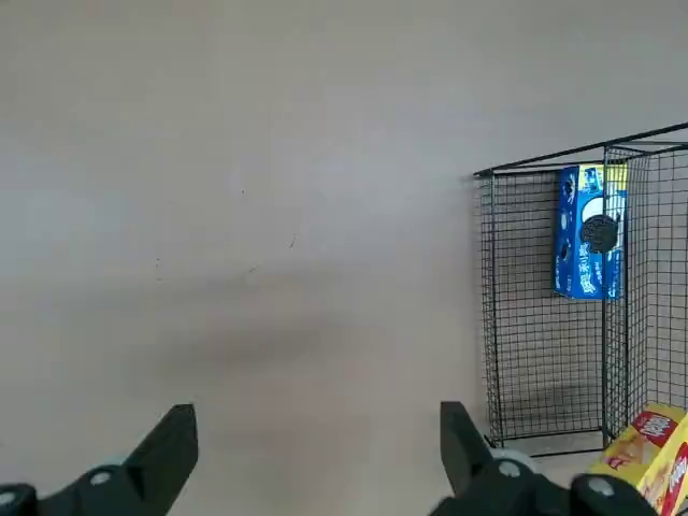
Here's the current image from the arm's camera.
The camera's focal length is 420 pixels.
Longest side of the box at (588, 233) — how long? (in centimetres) That's around 17.0 cm.
